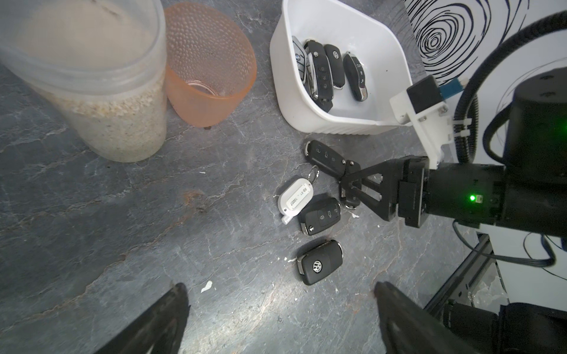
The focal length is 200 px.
Centering the tool tip on the orange cup at (211, 59) calls for a sideways translation of 68 mm to the left.
The sideways and vertical offset from the gripper's axis to the white storage box at (325, 21) is 67 mm to the right and 151 mm up.
Looking through the wrist camera, the vertical separation between the gripper's forward line and the orange cup at (211, 59) is 98 mm up.
